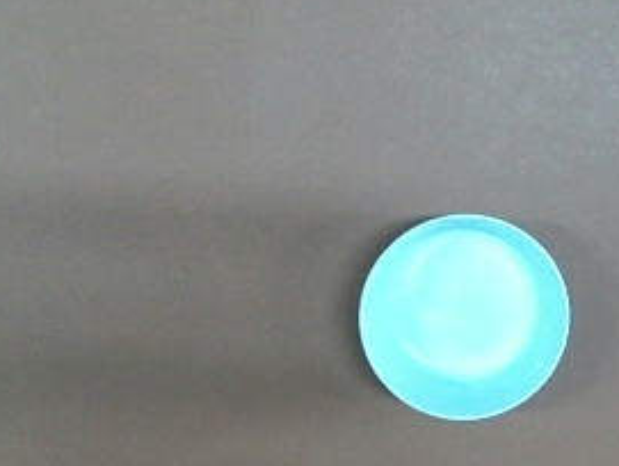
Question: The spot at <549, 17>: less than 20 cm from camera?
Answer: No.

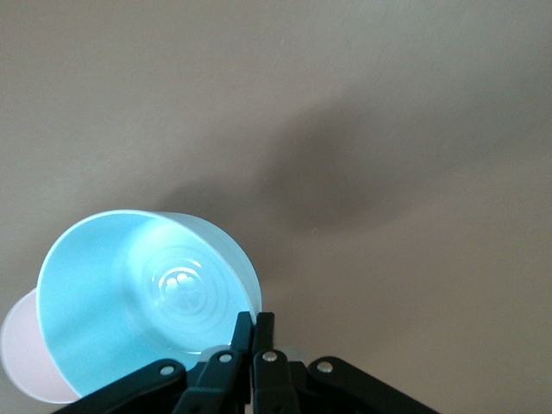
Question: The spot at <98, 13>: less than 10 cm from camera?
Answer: No.

